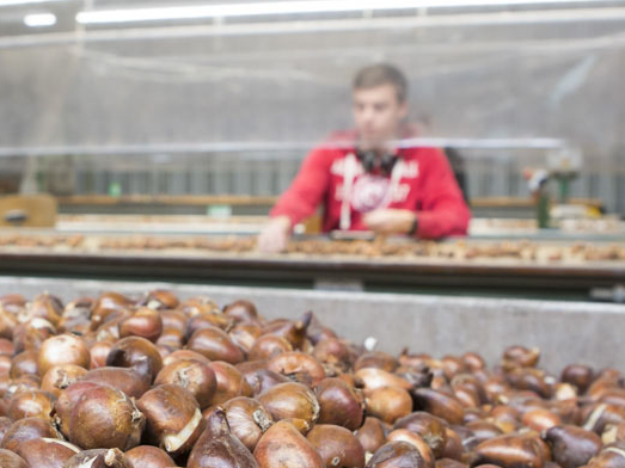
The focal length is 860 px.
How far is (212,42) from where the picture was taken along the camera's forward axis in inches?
226

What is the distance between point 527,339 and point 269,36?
3.48 metres

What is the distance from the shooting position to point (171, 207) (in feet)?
26.0

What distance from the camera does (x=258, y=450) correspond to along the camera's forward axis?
1.20 meters

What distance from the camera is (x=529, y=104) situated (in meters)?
5.34

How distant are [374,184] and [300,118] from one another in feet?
3.46

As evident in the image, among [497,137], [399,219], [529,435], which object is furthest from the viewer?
[497,137]

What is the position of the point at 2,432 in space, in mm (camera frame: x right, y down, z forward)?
(-427, 276, 1138)

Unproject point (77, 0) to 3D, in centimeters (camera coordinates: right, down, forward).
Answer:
(-157, -156, 568)

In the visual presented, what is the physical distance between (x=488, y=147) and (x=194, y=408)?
4.32 m

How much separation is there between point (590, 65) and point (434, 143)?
3.55ft

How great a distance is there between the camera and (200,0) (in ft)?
18.8

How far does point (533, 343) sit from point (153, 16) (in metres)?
3.84

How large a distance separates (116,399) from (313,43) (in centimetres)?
469

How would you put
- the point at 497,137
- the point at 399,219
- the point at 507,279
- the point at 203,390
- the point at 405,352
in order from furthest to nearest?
the point at 497,137
the point at 399,219
the point at 507,279
the point at 405,352
the point at 203,390

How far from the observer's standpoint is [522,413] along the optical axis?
197 cm

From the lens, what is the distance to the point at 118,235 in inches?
198

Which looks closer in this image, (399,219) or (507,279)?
(507,279)

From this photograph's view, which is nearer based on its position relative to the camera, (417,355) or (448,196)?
(417,355)

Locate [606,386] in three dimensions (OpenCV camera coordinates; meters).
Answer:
(0.74, 0.39, 2.34)

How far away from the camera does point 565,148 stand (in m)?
5.49

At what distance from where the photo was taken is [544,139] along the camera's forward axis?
5291 mm

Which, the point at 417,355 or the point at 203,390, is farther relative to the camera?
the point at 417,355
